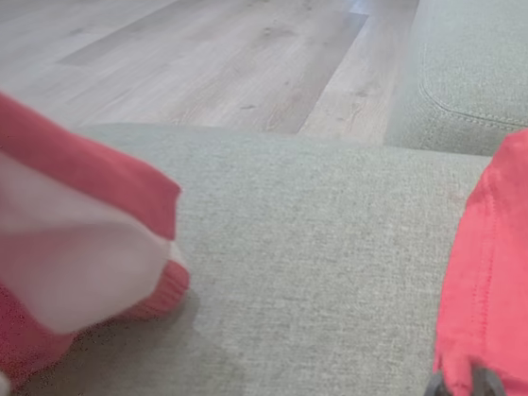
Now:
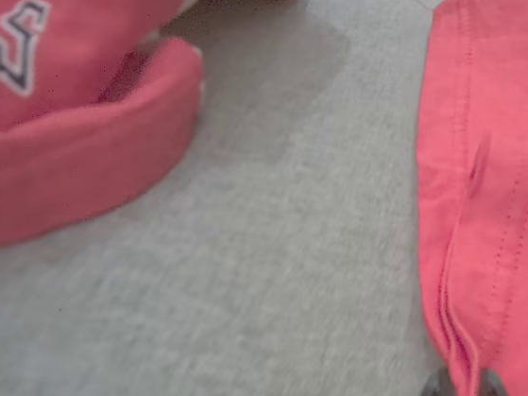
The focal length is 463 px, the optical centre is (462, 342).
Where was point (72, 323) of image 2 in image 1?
out of view
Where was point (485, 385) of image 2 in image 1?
moved
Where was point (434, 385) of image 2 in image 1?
moved
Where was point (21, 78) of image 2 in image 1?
out of view
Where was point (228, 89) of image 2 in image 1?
out of view
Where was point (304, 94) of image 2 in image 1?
out of view
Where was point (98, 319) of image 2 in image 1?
out of view
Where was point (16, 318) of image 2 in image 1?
out of view
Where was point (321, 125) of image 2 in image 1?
out of view
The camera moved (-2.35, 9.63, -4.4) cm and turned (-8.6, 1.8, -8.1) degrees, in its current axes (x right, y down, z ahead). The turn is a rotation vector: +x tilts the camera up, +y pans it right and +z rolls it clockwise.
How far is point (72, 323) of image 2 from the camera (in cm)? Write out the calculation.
In image 1: out of view, so can't triangulate
Estimated depth ≈ 9.7 cm
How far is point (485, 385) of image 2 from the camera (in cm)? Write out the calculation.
In image 1: it moved, so can't triangulate
Estimated depth ≈ 9.7 cm
